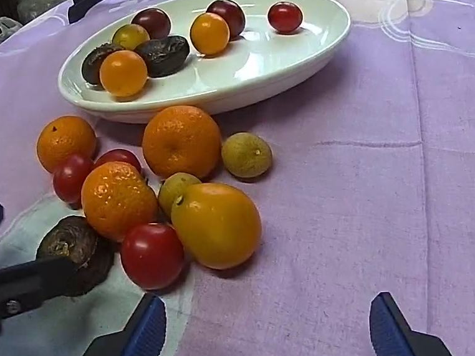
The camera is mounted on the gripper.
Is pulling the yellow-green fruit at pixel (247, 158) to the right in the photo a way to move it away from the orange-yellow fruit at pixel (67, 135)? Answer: yes
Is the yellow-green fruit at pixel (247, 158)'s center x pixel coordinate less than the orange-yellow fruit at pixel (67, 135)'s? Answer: no
